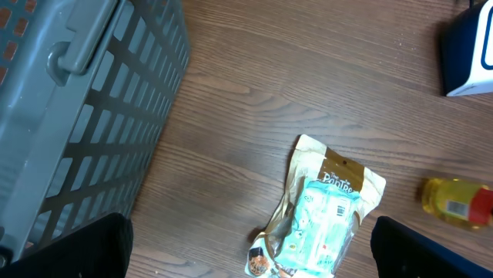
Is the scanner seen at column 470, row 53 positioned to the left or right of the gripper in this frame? right
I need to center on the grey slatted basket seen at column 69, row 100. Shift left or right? left
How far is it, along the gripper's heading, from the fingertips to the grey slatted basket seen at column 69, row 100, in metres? around 0.063 metres
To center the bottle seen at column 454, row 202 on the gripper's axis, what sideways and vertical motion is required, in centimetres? right by 27.4 centimetres, down by 14.6 centimetres
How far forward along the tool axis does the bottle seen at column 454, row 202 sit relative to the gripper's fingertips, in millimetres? around 187 millimetres
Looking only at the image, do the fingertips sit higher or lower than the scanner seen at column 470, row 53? lower
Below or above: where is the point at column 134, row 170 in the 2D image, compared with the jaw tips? above
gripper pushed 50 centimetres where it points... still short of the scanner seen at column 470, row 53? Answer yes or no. no
